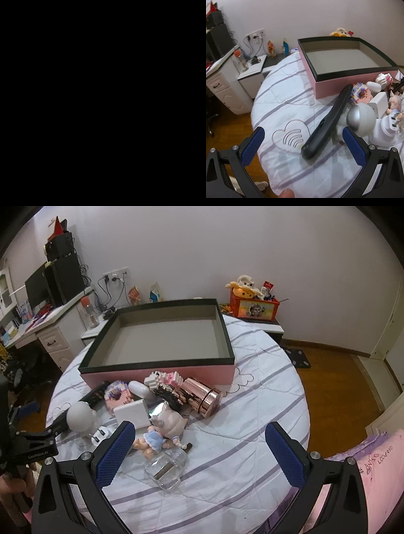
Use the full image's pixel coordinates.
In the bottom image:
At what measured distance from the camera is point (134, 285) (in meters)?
0.992

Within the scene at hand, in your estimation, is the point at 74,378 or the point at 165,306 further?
the point at 165,306

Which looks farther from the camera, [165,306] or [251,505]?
[165,306]

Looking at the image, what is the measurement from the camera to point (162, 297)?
109.9cm

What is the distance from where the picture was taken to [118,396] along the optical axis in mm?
233

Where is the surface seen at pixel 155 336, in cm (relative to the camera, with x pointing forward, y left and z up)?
(35.5, 10.5, 10.3)

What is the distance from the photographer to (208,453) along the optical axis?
0.192 metres

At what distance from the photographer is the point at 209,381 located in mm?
260

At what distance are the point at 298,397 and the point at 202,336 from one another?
0.243 metres

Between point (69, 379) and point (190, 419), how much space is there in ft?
1.027

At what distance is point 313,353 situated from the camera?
4.565ft

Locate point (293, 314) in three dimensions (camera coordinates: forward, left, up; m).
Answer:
(1.173, -0.877, 0.604)

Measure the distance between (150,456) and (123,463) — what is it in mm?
49

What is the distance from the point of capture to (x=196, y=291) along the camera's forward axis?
1074mm

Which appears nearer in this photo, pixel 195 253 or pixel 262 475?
pixel 262 475

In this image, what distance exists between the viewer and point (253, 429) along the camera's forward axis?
0.692 ft

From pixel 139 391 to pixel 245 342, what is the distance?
9.65 inches
